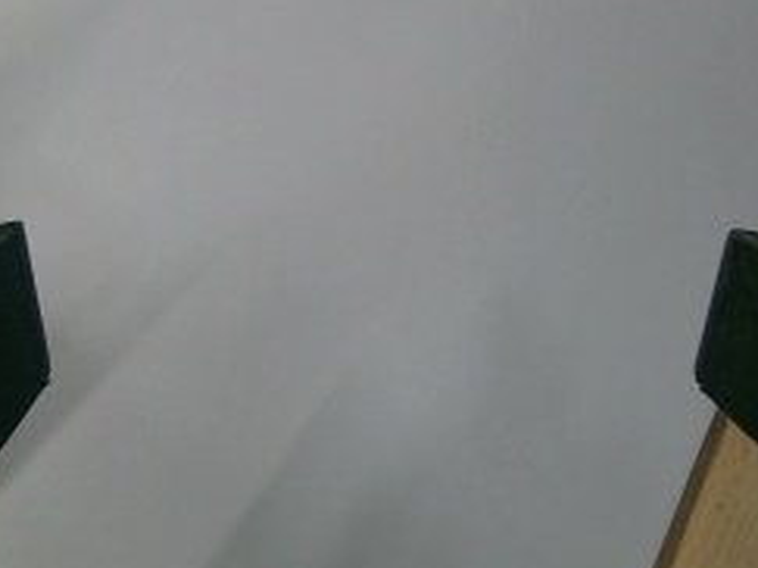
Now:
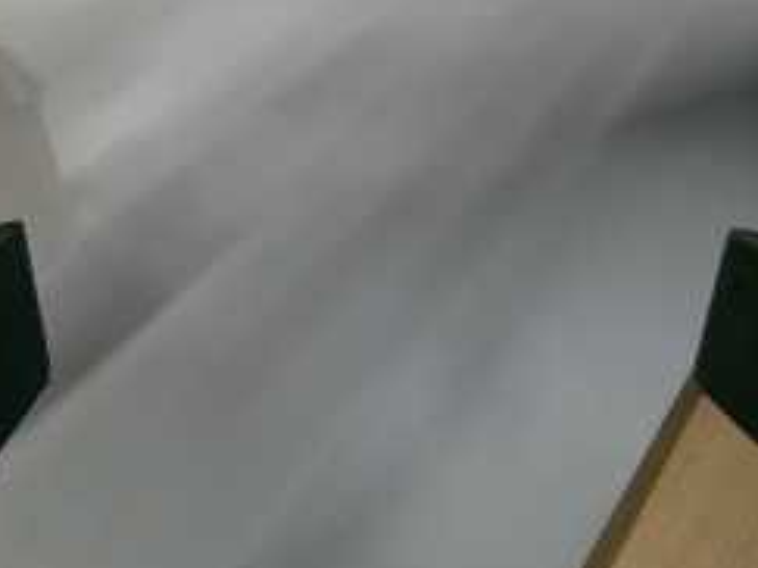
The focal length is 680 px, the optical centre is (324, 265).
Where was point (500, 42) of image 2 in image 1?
[468, 28]
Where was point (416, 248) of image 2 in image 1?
[388, 283]
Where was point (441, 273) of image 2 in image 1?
[418, 312]
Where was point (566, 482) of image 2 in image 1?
[579, 566]
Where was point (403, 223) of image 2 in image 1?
[372, 253]
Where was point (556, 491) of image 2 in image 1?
out of view
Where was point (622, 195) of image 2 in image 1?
[616, 200]
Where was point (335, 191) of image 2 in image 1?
[292, 221]
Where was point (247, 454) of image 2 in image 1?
[205, 560]
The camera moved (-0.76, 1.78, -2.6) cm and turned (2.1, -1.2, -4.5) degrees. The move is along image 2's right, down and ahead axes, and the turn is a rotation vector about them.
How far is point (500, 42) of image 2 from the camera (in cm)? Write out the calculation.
Same point in image 1: (468, 28)
Lens distortion: small
Without the rotation = (468, 28) rotated by (-2.1, 1.2, 4.5) degrees = (498, 67)
Shift in y = 67 - 42 = 25 px
Pixels from centre = 67 - 265 = -198 px
Depth = (focal length * move down - pixels from centre * move ahead) / shift = (680 * 1.78 - (-198) * (-2.6)) / 25 = (1210.4 - 514.8) / 25 = 695.6 / 25 = 27.8 cm
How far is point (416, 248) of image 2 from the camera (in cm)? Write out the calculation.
Same point in image 1: (388, 283)
Lens distortion: small
Without the rotation = (388, 283) rotated by (-2.1, 1.2, 4.5) degrees = (400, 314)
Shift in y = 314 - 248 = 66 px
Pixels from centre = 314 - 265 = 49 px
Depth = (focal length * move down - pixels from centre * move ahead) / shift = (680 * 1.78 - 49 * (-2.6)) / 66 = (1210.4 - (-127.4)) / 66 = 1337.8 / 66 = 20.3 cm
